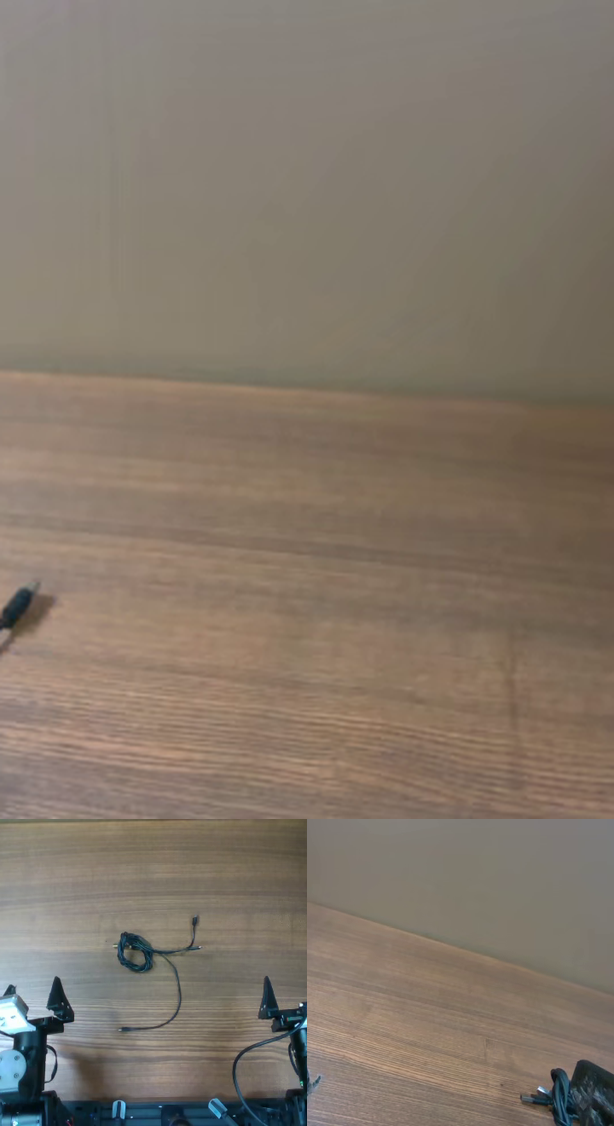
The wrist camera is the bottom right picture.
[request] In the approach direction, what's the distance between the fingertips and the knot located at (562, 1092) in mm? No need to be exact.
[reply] approx. 144 mm
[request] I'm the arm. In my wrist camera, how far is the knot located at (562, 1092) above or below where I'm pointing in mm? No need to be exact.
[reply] 179 mm down
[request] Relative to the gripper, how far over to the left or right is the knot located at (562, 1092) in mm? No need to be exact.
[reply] 131 mm to the right
